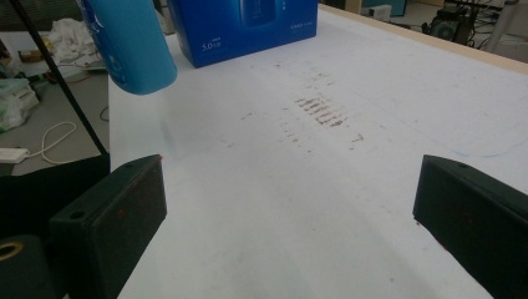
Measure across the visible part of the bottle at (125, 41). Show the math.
True span ≈ 5.9 cm
Edges: (101, 51), (160, 28)
Apparent span = sqrt((160 - 101)^2 + (51 - 28)^2) = 63 px
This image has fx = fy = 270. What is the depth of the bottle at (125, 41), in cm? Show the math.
Depth = focal length * true span / apparent span = 270 * 5.9 / 63 = 25.3 cm
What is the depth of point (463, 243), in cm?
7.7
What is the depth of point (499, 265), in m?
0.07
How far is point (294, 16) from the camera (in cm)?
43.5
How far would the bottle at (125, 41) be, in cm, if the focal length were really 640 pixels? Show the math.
Depth = focal length * true span / apparent span = 640 * 5.9 / 63 = 59.9 cm
